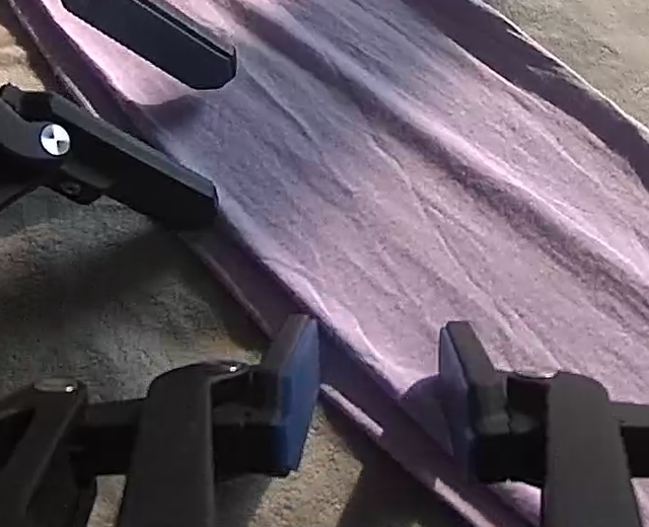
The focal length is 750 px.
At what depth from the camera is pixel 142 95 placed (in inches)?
8.69

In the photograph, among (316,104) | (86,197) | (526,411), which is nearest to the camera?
(526,411)

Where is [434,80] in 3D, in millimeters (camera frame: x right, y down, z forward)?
(35, -59, 237)

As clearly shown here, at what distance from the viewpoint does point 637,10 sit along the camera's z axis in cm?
28.5

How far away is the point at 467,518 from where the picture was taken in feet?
0.50

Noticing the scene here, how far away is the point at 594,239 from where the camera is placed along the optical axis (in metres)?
0.20

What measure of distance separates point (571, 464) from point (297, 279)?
11.6cm

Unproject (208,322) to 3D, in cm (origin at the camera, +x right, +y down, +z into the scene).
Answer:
(-2.8, 1.4, 17.9)

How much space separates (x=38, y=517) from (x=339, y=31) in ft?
0.69

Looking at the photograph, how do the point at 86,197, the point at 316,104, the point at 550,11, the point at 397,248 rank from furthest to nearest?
the point at 550,11 > the point at 316,104 > the point at 397,248 > the point at 86,197

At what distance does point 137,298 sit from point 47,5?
0.12 m

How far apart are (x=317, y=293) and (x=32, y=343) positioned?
7.0cm

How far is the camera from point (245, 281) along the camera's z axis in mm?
185

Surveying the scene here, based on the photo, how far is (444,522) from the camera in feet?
0.50

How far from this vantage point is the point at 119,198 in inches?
6.82

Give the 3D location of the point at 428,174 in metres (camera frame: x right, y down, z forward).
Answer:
(0.029, -0.025, 0.211)

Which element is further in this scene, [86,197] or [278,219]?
[278,219]

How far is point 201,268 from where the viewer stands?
0.19 metres

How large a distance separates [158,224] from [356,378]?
66 millimetres

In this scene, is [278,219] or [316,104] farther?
[316,104]

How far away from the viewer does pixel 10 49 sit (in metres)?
0.23

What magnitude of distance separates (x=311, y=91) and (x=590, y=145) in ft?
0.29
